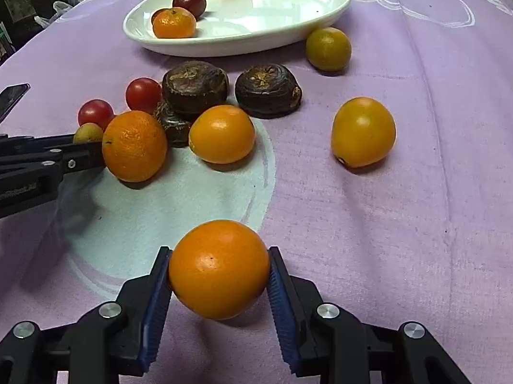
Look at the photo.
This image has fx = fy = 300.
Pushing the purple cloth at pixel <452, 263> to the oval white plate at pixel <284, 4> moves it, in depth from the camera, farther
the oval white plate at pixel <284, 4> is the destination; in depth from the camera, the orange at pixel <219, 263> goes farther
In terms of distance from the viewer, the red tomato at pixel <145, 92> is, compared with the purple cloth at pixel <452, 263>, farther.
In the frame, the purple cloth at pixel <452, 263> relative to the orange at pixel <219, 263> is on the right.
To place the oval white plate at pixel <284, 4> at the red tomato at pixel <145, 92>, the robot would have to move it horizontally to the left in the image.
